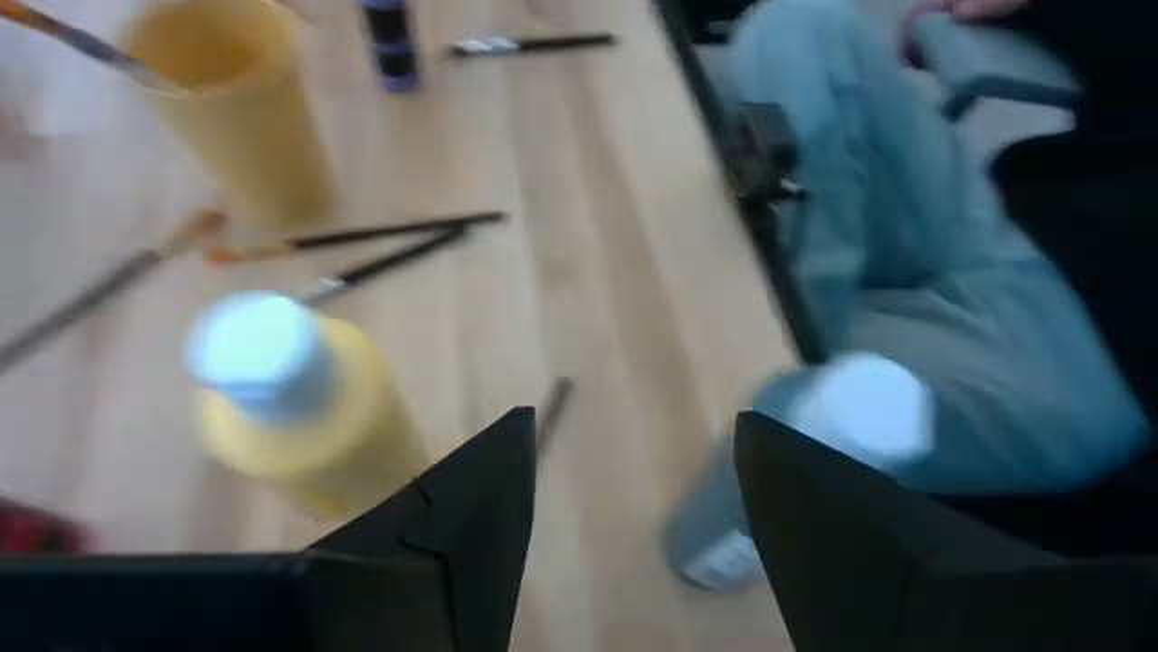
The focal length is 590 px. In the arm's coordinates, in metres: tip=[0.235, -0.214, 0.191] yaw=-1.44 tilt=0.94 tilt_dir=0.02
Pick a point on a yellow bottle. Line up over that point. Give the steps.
Yellow bottle: pixel (304, 402)
Going straight down, the gripper lands at: (543, 599)
Error right in the image ≈ -0.074 m
Error up in the image ≈ 0.021 m
Image right, in the arm's axes = (cos(yaw), sin(yaw)) = (cos(-1.44), sin(-1.44)) = (0.130, -0.991)
Image up, in the arm's axes = (-sin(yaw), cos(yaw)) = (0.991, 0.130)
Move = error right × image right + error up × image up = -0.074 × (0.130, -0.991) + 0.021 × (0.991, 0.130) = (0.011, 0.076) m
Target = tip + move = (0.235, -0.214) + (0.011, 0.076) = (0.246, -0.138) m
Distance to move = √(0.011² + 0.076²) = 0.077 m
Lined up before the move (within 0.02 m)? 0.077 ≥ 0.02, so no
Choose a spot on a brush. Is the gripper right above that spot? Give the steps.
Brush: pixel (371, 230)
Going straight down, the gripper lands at: (543, 599)
Error right in the image ≈ -0.113 m
Error up in the image ≈ 0.201 m
Image right, in the arm's axes = (cos(yaw), sin(yaw)) = (cos(-1.44), sin(-1.44)) = (0.130, -0.991)
Image up, in the arm's axes = (-sin(yaw), cos(yaw)) = (0.991, 0.130)
Move = error right × image right + error up × image up = -0.113 × (0.130, -0.991) + 0.201 × (0.991, 0.130) = (0.185, 0.138) m
Target = tip + move = (0.235, -0.214) + (0.185, 0.138) = (0.420, -0.076) m
Distance to move = √(0.185² + 0.138²) = 0.231 m
Lined up (within 0.02 m)? 0.231 ≥ 0.02, so no
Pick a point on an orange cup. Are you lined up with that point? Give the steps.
Orange cup: pixel (228, 95)
Going straight down, the gripper lands at: (543, 599)
Error right in the image ≈ -0.159 m
Error up in the image ≈ 0.186 m
Image right, in the arm's axes = (cos(yaw), sin(yaw)) = (cos(-1.44), sin(-1.44)) = (0.130, -0.991)
Image up, in the arm's axes = (-sin(yaw), cos(yaw)) = (0.991, 0.130)
Move = error right × image right + error up × image up = -0.159 × (0.130, -0.991) + 0.186 × (0.991, 0.130) = (0.164, 0.182) m
Target = tip + move = (0.235, -0.214) + (0.164, 0.182) = (0.399, -0.032) m
Distance to move = √(0.164² + 0.182²) = 0.245 m
Lined up (within 0.02 m)? 0.245 ≥ 0.02, so no
